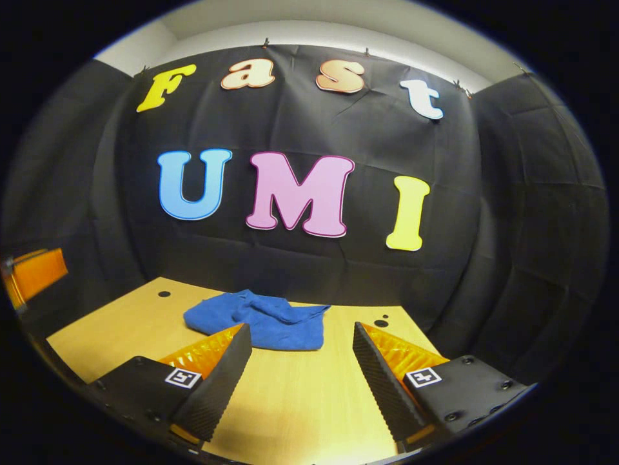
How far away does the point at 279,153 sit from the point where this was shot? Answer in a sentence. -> The depth of the point at 279,153 is 26.8 inches.
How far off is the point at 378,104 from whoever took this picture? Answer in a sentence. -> The camera sees the point at 378,104 at a depth of 26.8 inches.
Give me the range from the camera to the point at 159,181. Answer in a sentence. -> The point at 159,181 lies at roughly 26.8 inches from the camera.
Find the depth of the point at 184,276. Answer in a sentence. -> Measured from the camera, the point at 184,276 is 32.0 inches away.
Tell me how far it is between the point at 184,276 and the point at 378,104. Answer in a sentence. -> The point at 184,276 and the point at 378,104 are 46.3 inches apart.
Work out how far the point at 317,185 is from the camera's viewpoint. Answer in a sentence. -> The range from the camera to the point at 317,185 is 27.2 inches.
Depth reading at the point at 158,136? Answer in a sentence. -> The point at 158,136 has a depth from the camera of 25.4 inches.
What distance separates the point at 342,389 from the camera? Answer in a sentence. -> Relative to the camera, the point at 342,389 sits at a depth of 13.0 inches.
